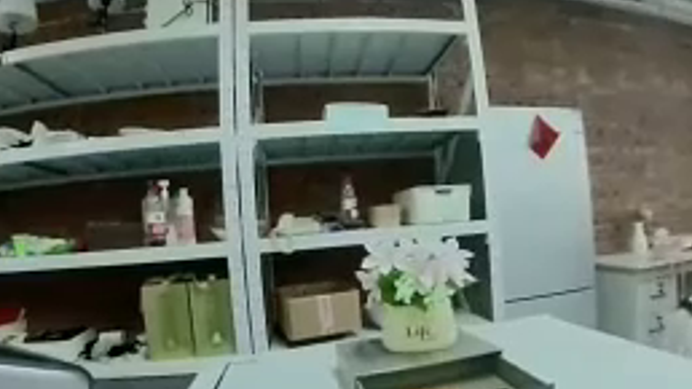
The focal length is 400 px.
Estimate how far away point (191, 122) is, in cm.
197.4
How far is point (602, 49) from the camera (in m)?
2.511
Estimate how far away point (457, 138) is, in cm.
187.7
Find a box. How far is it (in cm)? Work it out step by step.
Pixel: (317, 309)
Edges: (277, 315), (359, 305)
Span in pixels = √((359 − 277)² + (315 − 305)²) = 83 px
Physical span ≈ 31.0 cm
Depth = focal length × physical span ÷ span in pixels = 400 × 31.0 ÷ 83 = 149.4 cm
